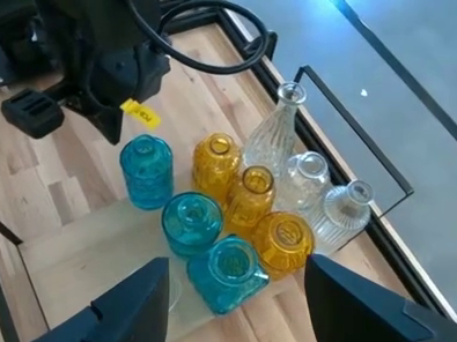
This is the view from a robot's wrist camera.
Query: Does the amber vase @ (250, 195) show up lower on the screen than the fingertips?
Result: No.
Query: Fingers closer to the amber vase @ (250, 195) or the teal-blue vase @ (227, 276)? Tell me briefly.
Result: It would be the teal-blue vase.
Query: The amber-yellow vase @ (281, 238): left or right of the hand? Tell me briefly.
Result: Right for the amber-yellow vase @ (281, 238).
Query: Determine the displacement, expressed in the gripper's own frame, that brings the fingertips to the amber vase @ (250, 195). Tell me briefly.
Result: Move 0.042 m right, 0.078 m down and 0.300 m forward.
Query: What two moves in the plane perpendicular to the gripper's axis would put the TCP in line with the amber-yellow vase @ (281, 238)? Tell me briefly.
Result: It's 0.074 m right and 0.117 m down.
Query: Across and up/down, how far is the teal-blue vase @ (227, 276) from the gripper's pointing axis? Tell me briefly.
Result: Go 0.012 m right and 0.129 m down.
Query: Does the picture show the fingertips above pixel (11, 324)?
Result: Yes.
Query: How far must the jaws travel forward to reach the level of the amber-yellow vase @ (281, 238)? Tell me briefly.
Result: Still 0.272 m.
